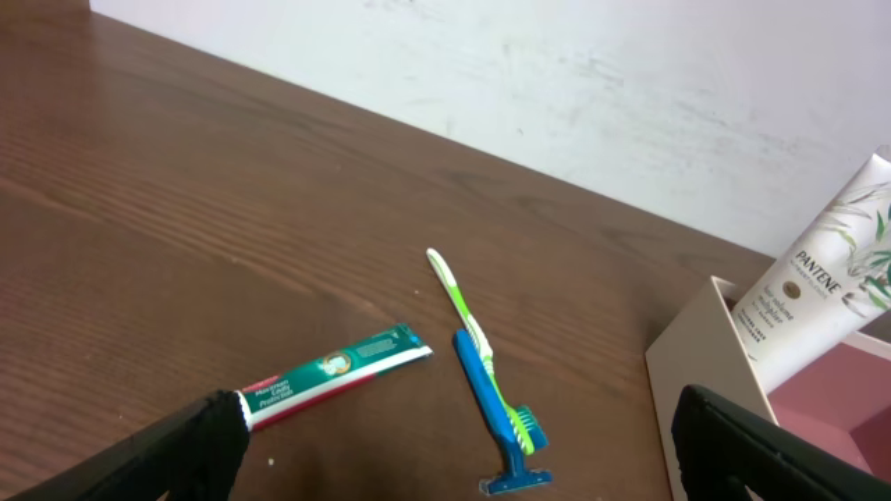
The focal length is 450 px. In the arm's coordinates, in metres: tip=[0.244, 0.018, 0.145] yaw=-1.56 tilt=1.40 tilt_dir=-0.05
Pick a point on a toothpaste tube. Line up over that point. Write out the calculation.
Toothpaste tube: pixel (288, 391)
Where the gripper would land: below the image
Gap right in the image ≈ -0.043 m
Gap up in the image ≈ 0.089 m
Image right, in the arm's axes = (cos(yaw), sin(yaw)) = (cos(-1.56), sin(-1.56)) = (0.011, -1.000)
Image up, in the arm's axes = (-sin(yaw), cos(yaw)) = (1.000, 0.011)
Move = gap right × image right + gap up × image up = -0.043 × (0.011, -1.000) + 0.089 × (1.000, 0.011) = (0.089, 0.044) m
Target = tip + move = (0.244, 0.018) + (0.089, 0.044) = (0.333, 0.062) m
Length of the move = √(0.089² + 0.044²) = 0.099 m
Lined up before moving (within 0.02 m)? 0.099 ≥ 0.02, so no
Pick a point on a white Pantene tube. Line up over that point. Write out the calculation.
White Pantene tube: pixel (822, 292)
Where the gripper would land: below the image
Gap right in the image ≈ 0.222 m
Gap up in the image ≈ 0.131 m
Image right, in the arm's axes = (cos(yaw), sin(yaw)) = (cos(-1.56), sin(-1.56)) = (0.011, -1.000)
Image up, in the arm's axes = (-sin(yaw), cos(yaw)) = (1.000, 0.011)
Move = gap right × image right + gap up × image up = 0.222 × (0.011, -1.000) + 0.131 × (1.000, 0.011) = (0.133, -0.221) m
Target = tip + move = (0.244, 0.018) + (0.133, -0.221) = (0.377, -0.203) m
Length of the move = √(0.133² + (-0.221)²) = 0.258 m
Lined up before moving (within 0.02 m)? 0.258 ≥ 0.02, so no
